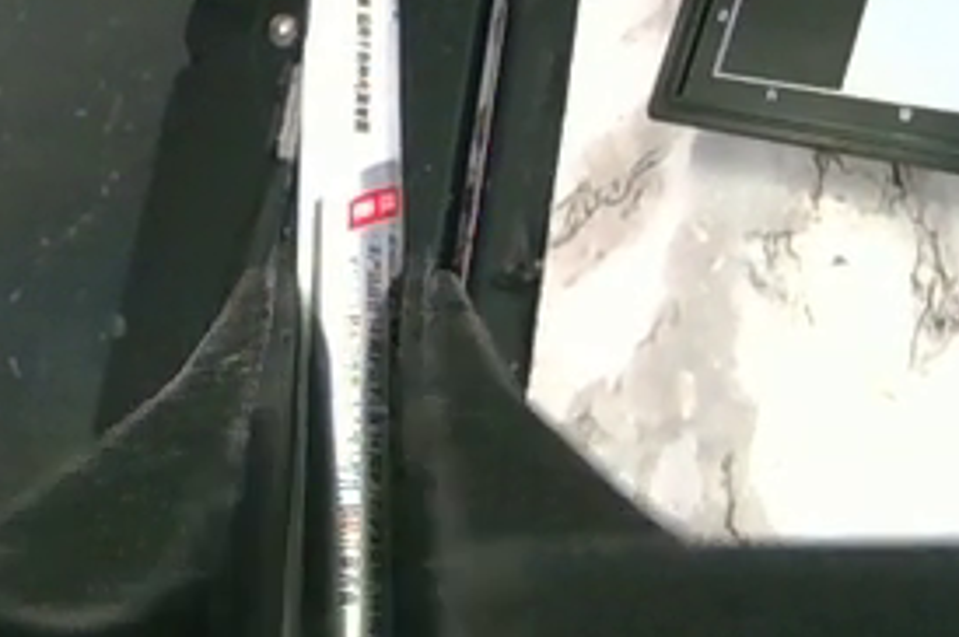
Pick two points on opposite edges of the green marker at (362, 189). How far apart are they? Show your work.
Physical span ~ 1.0 cm
Opposite edges: (299, 189), (400, 189)
Span in pixels = 400 - 299 = 101 px
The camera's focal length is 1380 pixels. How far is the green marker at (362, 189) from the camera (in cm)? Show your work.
Depth = focal length * physical span / span in pixels = 1380 * 1.0 / 101 = 13.7 cm
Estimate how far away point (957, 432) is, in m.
0.333
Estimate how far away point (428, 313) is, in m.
0.127
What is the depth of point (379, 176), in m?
0.139
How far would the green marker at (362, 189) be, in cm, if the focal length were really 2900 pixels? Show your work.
Depth = focal length * physical span / span in pixels = 2900 * 1.0 / 101 = 28.7 cm
